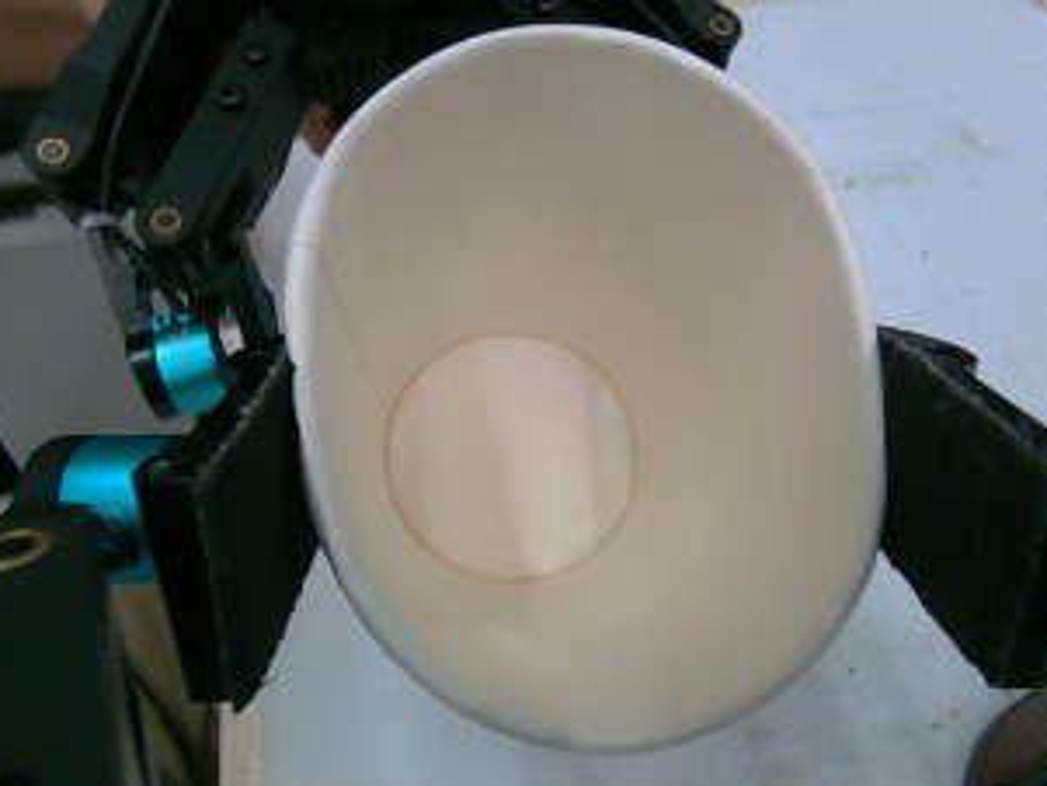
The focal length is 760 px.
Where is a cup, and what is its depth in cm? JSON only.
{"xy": [575, 380], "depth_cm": 16.4}
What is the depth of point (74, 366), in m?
1.164
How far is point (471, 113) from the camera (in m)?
0.102
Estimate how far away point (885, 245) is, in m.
0.356
